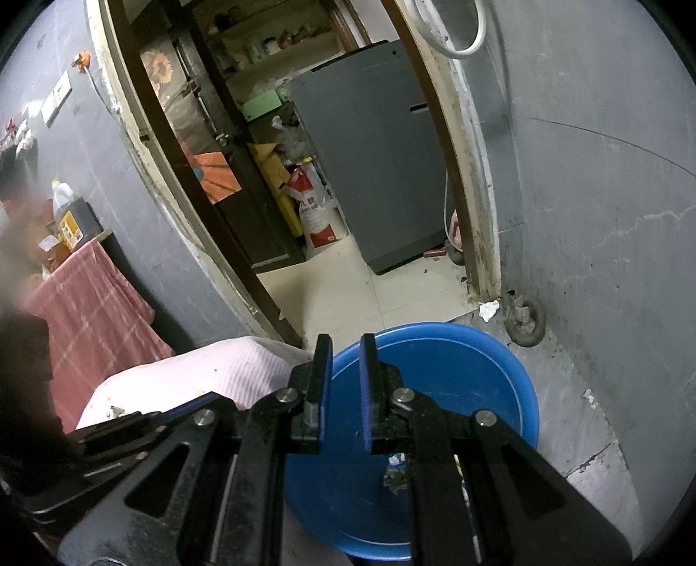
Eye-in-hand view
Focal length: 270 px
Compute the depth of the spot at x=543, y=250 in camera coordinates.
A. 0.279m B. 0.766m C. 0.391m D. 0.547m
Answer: D. 0.547m
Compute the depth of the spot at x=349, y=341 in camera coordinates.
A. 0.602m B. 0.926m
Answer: B. 0.926m
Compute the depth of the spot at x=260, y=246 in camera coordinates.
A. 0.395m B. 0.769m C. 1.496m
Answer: C. 1.496m
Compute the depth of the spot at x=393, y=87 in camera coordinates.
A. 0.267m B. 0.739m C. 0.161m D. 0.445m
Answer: B. 0.739m
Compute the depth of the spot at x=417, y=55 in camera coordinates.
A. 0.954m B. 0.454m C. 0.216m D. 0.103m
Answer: B. 0.454m
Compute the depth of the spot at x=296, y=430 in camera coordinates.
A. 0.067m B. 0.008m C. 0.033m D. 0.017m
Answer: A. 0.067m
